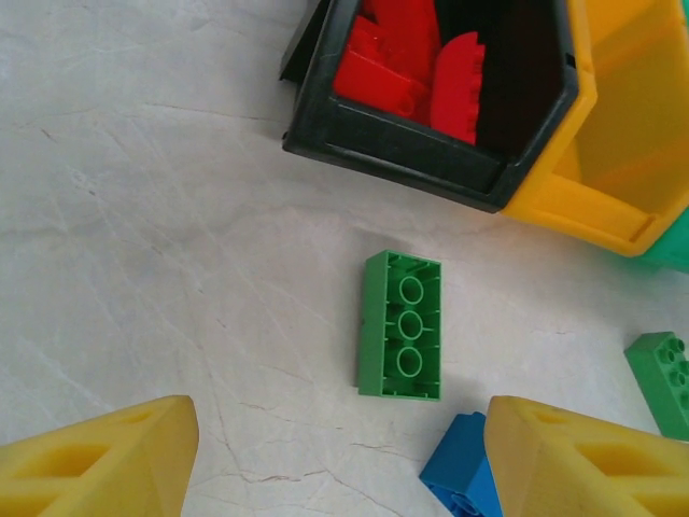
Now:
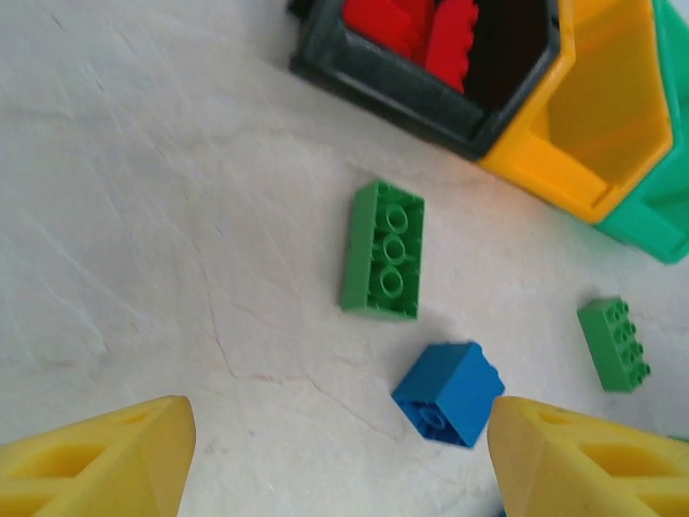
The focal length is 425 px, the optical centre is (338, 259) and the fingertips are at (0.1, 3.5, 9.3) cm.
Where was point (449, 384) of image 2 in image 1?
[479, 473]
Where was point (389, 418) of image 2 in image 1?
[418, 502]
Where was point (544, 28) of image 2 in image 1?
[559, 70]
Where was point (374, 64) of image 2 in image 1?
[373, 130]
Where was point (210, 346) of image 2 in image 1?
[220, 452]
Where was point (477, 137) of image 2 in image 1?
[494, 189]
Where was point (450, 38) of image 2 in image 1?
[456, 83]
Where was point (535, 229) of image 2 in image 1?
[570, 267]
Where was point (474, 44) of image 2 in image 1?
[483, 85]
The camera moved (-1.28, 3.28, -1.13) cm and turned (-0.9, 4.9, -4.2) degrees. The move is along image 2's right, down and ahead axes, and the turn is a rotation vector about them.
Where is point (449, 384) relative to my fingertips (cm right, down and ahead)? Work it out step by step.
Match in image 1: (479, 473)
Lens distortion: small
With the camera's turn undone = (479, 473) rotated by (0.9, -4.9, 4.2) degrees = (424, 468)
Disparity in y = 468 − 384 = 84 px
Pixels from centre = 468 − 259 = 209 px
Depth = (focal length × move down − pixels from centre × move ahead) / disparity = (425 × 3.28 − 209 × (-1.13)) / 84 = (1394 − (-236.17)) / 84 = 1630.17 / 84 = 19.4 cm
Right of the camera = (x − centre x) × depth / focal length = (449 − 338) × 19.4 / 425 = 5.1 cm
Down from the camera = (y − centre y) × depth / focal length = (384 − 259) × 19.4 / 425 = 5.7 cm
Offset = (right, down, depth) − fingertips = (5.1, 5.7, 19.4) − (0.1, 3.5, 9.3) = (5.0, 2.2, 10.1) cm
Would the fingertips close on that exact spot? no
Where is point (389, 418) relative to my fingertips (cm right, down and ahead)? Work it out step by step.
Match in image 1: (418, 502)
Lens distortion: small
With the camera's turn undone = (418, 502) rotated by (0.9, -4.9, 4.2) degrees = (363, 495)
Disparity in y = 495 − 418 = 77 px
Pixels from centre = 495 − 259 = 236 px
Depth = (focal length × move down − pixels from centre × move ahead) / disparity = (425 × 3.28 − 236 × (-1.13)) / 77 = (1394 − (-266.68)) / 77 = 1660.68 / 77 = 21.6 cm
Right of the camera = (x − centre x) × depth / focal length = (389 − 338) × 21.6 / 425 = 2.6 cm
Down from the camera = (y − centre y) × depth / focal length = (418 − 259) × 21.6 / 425 = 8.1 cm
Offset = (right, down, depth) − fingertips = (2.6, 8.1, 21.6) − (0.1, 3.5, 9.3) = (2.5, 4.6, 12.3) cm
Would the fingertips close on that exact spot? no
